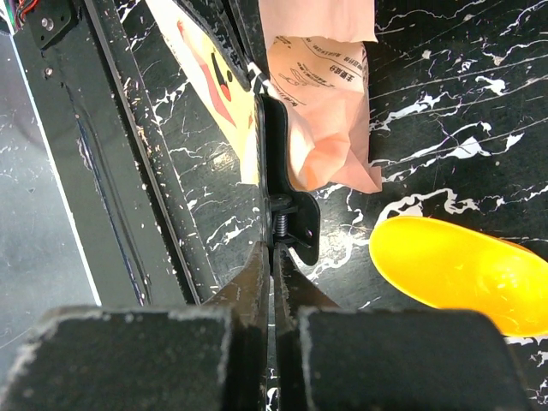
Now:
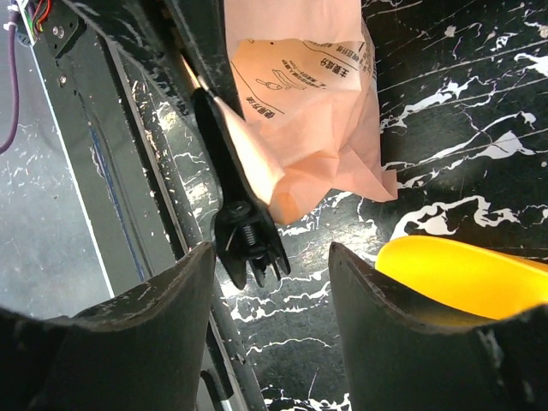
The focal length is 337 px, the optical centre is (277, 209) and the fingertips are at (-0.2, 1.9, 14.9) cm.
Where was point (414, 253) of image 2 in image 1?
[405, 231]
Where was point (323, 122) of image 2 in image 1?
[339, 112]
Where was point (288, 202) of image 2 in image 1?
[310, 174]
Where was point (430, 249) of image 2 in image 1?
[418, 226]
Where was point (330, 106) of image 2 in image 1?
[344, 101]
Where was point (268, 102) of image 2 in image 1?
[290, 93]
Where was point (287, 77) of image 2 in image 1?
[301, 76]
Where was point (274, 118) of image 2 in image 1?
[298, 107]
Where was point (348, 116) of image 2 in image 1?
[355, 112]
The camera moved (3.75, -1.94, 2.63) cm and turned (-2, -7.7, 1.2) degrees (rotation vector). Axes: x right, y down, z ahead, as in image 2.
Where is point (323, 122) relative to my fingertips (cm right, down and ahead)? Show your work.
Match in image 1: (339, 112)
Lens distortion: small
With the camera's turn undone = (339, 112) rotated by (2, 7.7, -1.2) degrees = (386, 94)
Shift in x = 386 - 323 = 63 px
Pixels from centre = 386 - 277 = 109 px
Depth = (focal length * move right - pixels from centre * move ahead) / shift = (337 * 3.75 - 109 * 2.63) / 63 = (1263.75 - 286.67) / 63 = 977.08 / 63 = 15.5 cm
Right of the camera = (x - centre x) * depth / focal length = (323 - 277) * 15.5 / 337 = 2.1 cm
Down from the camera = (y - centre y) * depth / focal length = (122 - 209) * 15.5 / 337 = -4.0 cm
Offset = (right, down, depth) - fingertips = (2.1, -4.0, 15.5) - (-0.2, 1.9, 14.9) = (2.3, -5.9, 0.6) cm
Would the fingertips close on that exact spot? no
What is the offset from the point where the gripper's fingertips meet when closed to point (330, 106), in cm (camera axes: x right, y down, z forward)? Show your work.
Match in image 1: (344, 101)
Lens distortion: small
With the camera's turn undone = (344, 101) rotated by (2, 7.7, -1.2) degrees = (391, 82)
Shift in x = 391 - 330 = 61 px
Pixels from centre = 391 - 277 = 114 px
Depth = (focal length * move right - pixels from centre * move ahead) / shift = (337 * 3.75 - 114 * 2.63) / 61 = (1263.75 - 299.82) / 61 = 963.93 / 61 = 15.8 cm
Right of the camera = (x - centre x) * depth / focal length = (330 - 277) * 15.8 / 337 = 2.5 cm
Down from the camera = (y - centre y) * depth / focal length = (106 - 209) * 15.8 / 337 = -4.8 cm
Offset = (right, down, depth) - fingertips = (2.5, -4.8, 15.8) - (-0.2, 1.9, 14.9) = (2.7, -6.7, 0.9) cm
Would the fingertips close on that exact spot? no
